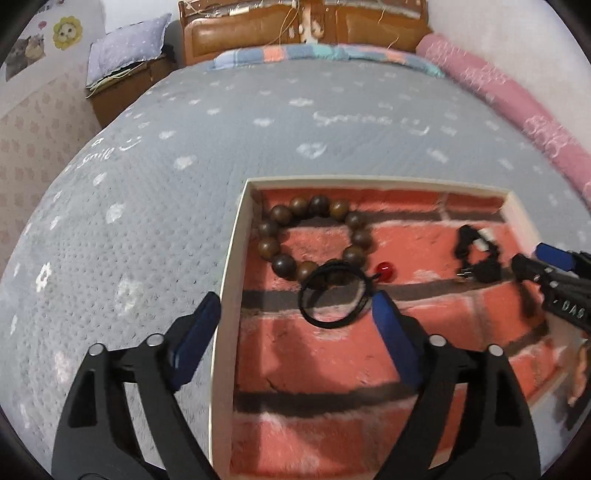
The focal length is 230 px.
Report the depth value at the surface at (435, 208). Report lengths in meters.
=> 0.221 m or so.
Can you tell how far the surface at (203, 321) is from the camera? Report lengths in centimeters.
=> Estimated at 8.3 cm.
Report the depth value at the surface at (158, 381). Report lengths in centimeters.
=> About 4.6 cm.
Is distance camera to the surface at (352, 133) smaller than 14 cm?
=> Nope
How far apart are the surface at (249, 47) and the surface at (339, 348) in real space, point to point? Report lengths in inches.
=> Best guess: 62.7 in.
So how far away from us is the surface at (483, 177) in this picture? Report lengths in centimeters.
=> That's 27.0 cm.
